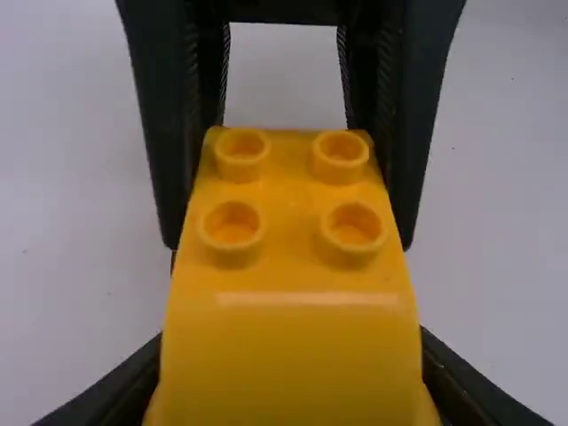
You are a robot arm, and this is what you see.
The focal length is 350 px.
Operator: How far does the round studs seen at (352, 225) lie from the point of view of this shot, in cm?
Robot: ~5.8 centimetres
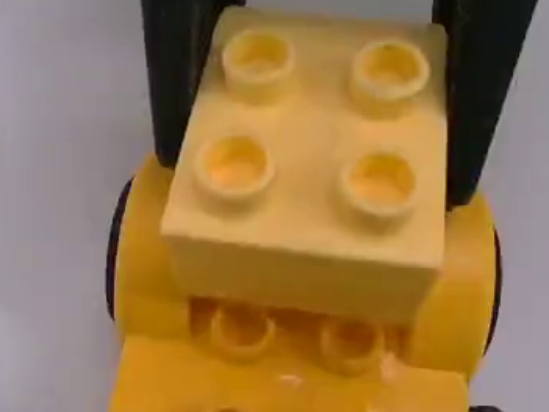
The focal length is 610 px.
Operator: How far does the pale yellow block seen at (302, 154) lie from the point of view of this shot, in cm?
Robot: ~7.6 centimetres
